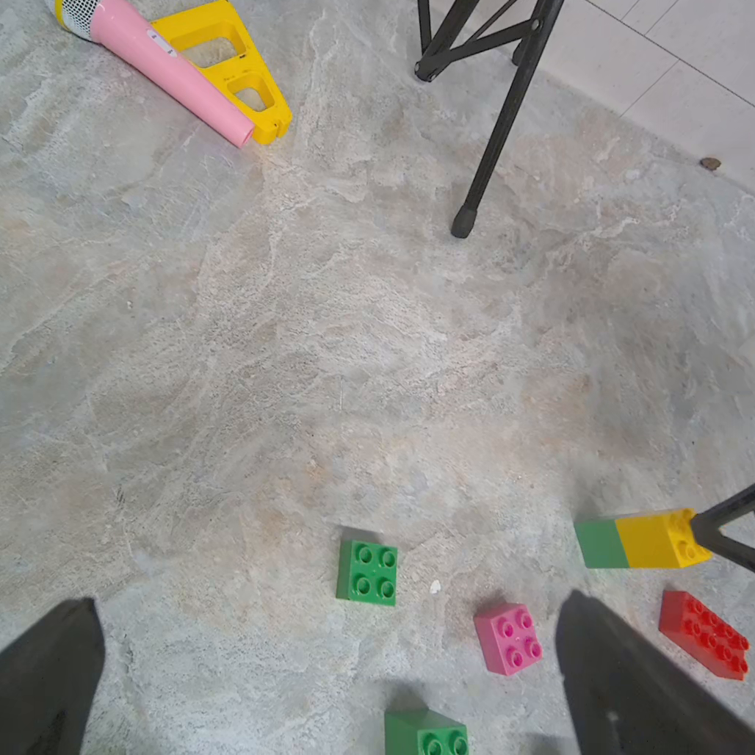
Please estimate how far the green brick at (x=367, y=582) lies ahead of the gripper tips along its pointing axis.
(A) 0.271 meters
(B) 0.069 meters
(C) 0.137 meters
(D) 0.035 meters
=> C
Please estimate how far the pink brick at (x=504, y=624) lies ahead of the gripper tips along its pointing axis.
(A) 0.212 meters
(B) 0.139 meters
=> B
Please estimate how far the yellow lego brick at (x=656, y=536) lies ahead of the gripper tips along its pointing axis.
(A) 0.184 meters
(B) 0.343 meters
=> A
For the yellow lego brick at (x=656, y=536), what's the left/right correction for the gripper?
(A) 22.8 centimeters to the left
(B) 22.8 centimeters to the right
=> B
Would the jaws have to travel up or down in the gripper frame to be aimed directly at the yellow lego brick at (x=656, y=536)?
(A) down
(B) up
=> A
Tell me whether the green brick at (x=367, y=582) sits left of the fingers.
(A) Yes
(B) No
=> B
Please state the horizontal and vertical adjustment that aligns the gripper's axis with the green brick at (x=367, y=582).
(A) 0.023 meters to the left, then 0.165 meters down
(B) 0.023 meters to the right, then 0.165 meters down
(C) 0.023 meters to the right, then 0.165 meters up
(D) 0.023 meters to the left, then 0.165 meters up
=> B
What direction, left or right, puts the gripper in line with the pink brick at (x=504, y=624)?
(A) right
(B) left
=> A
